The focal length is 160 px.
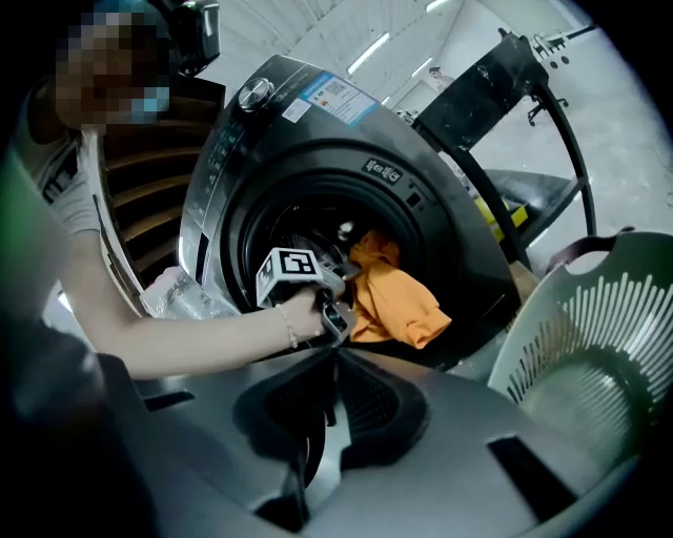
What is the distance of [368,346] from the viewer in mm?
387

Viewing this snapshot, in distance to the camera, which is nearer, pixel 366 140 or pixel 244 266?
pixel 366 140

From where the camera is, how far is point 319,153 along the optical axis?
0.685 ft

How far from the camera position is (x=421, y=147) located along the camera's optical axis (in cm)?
18.8

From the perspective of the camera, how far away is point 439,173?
0.654 feet

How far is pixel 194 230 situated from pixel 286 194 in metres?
0.253

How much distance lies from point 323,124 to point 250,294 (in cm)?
36.4

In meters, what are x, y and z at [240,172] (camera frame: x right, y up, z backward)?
(-0.172, 0.166, -0.222)

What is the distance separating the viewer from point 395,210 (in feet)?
0.780

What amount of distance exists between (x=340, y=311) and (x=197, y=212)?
361 millimetres

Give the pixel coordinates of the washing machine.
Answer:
[314, 116]

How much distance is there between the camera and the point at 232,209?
25.6cm

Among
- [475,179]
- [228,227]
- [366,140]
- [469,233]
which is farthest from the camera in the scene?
[475,179]

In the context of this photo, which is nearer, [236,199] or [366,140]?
[366,140]

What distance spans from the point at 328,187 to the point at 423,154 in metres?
0.156

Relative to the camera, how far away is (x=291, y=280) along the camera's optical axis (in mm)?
199

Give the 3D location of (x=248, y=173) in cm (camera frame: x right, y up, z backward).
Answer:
(-15.4, 16.1, -22.2)

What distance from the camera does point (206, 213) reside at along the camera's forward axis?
259mm
